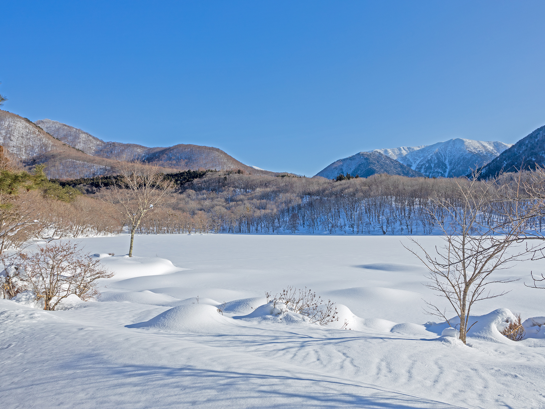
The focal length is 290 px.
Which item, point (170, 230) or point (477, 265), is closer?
point (477, 265)

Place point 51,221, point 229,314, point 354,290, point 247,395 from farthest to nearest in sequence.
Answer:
1. point 51,221
2. point 354,290
3. point 229,314
4. point 247,395

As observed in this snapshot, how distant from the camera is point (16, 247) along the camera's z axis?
649 inches

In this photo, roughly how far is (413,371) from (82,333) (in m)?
5.49

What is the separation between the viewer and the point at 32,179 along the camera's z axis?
11.1m

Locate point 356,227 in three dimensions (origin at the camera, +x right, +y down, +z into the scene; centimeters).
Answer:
(2086, 573, 7219)

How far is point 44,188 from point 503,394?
50.4m

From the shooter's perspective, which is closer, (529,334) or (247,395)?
(247,395)

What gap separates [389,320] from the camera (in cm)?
920

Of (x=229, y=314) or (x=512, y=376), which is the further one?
(x=229, y=314)

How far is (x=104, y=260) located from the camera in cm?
1815

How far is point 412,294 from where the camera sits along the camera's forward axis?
12175 millimetres

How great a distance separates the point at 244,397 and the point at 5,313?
19.8ft

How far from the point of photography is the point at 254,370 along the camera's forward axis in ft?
12.2

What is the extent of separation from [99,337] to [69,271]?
22.5 ft

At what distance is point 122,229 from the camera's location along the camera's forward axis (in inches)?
2588

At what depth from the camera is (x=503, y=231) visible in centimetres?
514

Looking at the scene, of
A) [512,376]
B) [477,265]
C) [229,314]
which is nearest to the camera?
[512,376]

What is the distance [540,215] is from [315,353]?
156 inches

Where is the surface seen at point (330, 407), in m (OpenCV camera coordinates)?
(0.58, 2.03, 2.92)

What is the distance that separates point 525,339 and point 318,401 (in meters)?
7.48

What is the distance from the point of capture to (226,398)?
307cm

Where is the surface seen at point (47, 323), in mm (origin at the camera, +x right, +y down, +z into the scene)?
(-4274, 2274, 5792)
